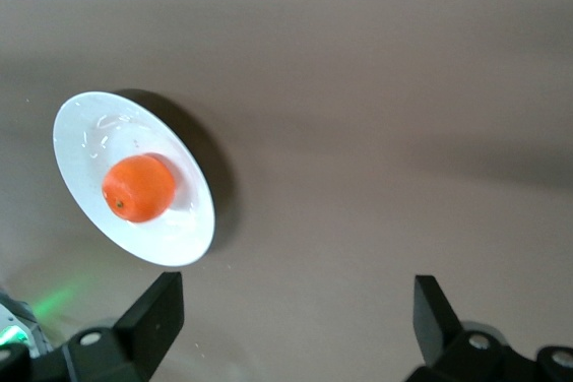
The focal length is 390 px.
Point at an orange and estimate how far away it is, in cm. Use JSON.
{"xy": [137, 188], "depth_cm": 40.7}
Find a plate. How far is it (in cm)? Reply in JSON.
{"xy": [97, 125], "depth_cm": 44.3}
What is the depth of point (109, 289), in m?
0.634
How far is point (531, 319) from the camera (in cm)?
36.5
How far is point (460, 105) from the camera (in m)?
0.306
